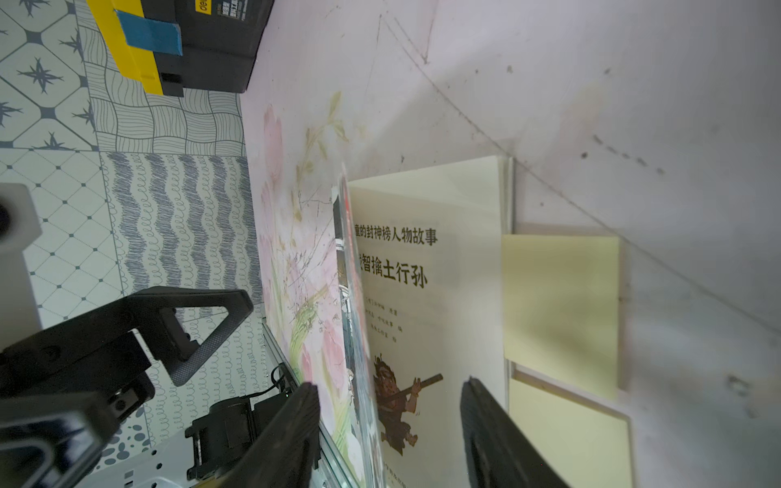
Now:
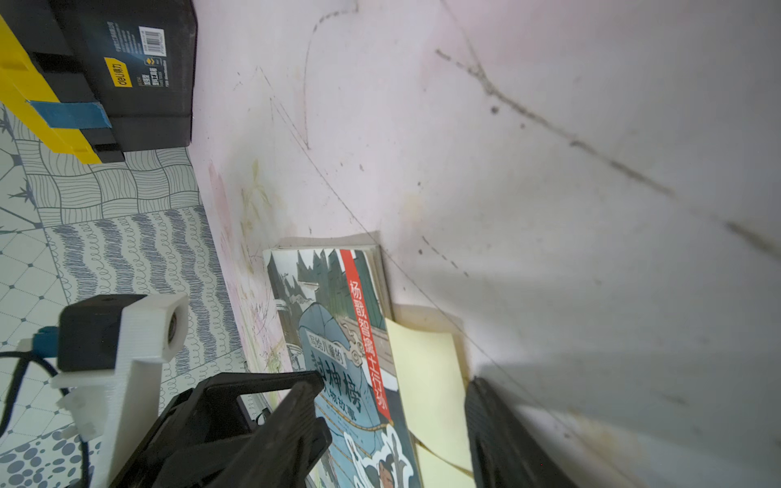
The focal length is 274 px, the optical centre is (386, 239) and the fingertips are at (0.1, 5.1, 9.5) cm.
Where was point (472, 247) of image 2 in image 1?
[680, 135]
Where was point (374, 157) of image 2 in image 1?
[534, 52]
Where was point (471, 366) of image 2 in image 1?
[632, 282]
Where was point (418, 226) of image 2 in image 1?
[590, 124]
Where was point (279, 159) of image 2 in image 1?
[376, 84]
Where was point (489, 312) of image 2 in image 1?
[689, 213]
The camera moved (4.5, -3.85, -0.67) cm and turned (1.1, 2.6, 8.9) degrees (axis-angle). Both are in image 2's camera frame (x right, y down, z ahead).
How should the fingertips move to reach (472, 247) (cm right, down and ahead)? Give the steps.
Same point in image 1: (680, 135)
Lens distortion: small
Without the rotation = (680, 135) rotated by (-1.1, -2.6, -8.9) degrees = (634, 105)
Parallax in x = 634 - 472 = 162 px
Pixels from centre = 634 - 386 = 248 px
Depth = (focal length * move right - pixels from centre * move ahead) / parallax = (274 * 4.5 - 248 * (-0.67)) / 162 = (1233 - (-166.16)) / 162 = 1399.16 / 162 = 8.6 cm
Right of the camera = (x - centre x) * depth / focal length = (472 - 386) * 8.6 / 274 = 2.7 cm
Down from the camera = (y - centre y) * depth / focal length = (247 - 239) * 8.6 / 274 = 0.3 cm
Offset = (right, down, depth) - fingertips = (2.7, 0.3, 8.6) - (0.1, 5.1, 9.5) = (2.6, -4.8, -0.9) cm
Would the fingertips close on that exact spot? no
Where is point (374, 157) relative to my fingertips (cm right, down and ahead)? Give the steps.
Same point in image 1: (534, 52)
Lens distortion: small
Without the rotation = (534, 52) rotated by (-1.1, -2.6, -8.9) degrees = (488, 44)
Parallax in x = 488 - 374 = 114 px
Pixels from centre = 488 - 386 = 102 px
Depth = (focal length * move right - pixels from centre * move ahead) / parallax = (274 * 4.5 - 102 * (-0.67)) / 114 = (1233 - (-68.34)) / 114 = 1301.34 / 114 = 11.4 cm
Right of the camera: about -0.5 cm
Down from the camera: about -3.2 cm
Offset = (right, down, depth) - fingertips = (-0.5, -3.2, 11.4) - (0.1, 5.1, 9.5) = (-0.6, -8.3, 1.9) cm
Would the fingertips close on that exact spot? no
